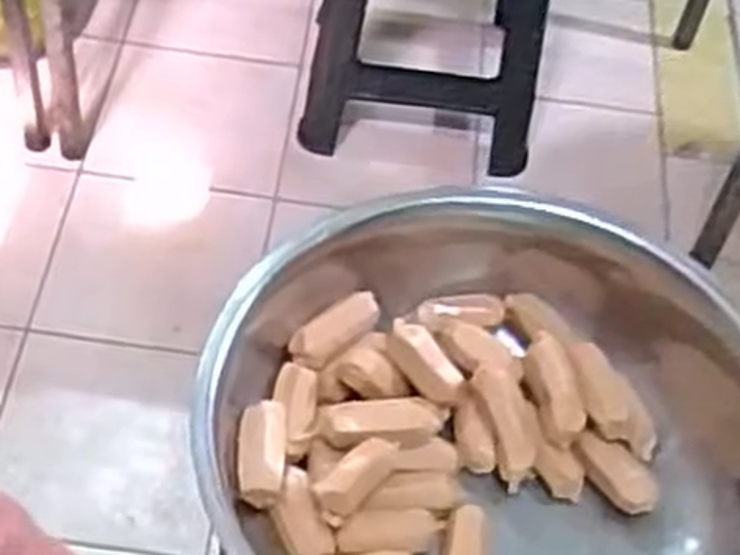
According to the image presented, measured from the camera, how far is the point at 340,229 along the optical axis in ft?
1.865

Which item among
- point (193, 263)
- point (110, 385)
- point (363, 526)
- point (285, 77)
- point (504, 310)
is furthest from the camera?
point (285, 77)

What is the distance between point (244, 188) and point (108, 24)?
1.530ft

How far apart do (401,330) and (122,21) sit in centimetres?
170.5

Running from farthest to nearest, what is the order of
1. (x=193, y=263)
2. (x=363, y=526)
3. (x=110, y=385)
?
(x=193, y=263), (x=110, y=385), (x=363, y=526)

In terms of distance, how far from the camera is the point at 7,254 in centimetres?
175.8

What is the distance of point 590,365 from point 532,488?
0.219ft

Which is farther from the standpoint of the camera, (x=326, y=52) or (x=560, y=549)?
(x=326, y=52)

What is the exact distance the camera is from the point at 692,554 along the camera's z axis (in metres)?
0.529

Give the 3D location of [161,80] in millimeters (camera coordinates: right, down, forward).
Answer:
(-353, -334, 1982)

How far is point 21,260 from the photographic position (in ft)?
5.788

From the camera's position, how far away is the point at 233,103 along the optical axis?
1967 mm

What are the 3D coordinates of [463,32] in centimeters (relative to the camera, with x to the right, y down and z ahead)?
(16.5, -43.3, 209.4)

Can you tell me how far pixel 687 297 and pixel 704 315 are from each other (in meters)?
0.012

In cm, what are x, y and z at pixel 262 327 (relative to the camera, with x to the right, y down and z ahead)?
(-5.3, 2.4, 56.6)

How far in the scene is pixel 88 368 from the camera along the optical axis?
5.200ft

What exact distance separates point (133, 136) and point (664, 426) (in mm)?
1444

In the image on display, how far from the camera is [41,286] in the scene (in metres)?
1.731

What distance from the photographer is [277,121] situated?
1943mm

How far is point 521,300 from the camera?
591 mm

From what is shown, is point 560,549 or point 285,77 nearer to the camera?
point 560,549

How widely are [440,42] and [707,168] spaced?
50.0cm

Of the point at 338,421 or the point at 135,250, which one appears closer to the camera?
the point at 338,421
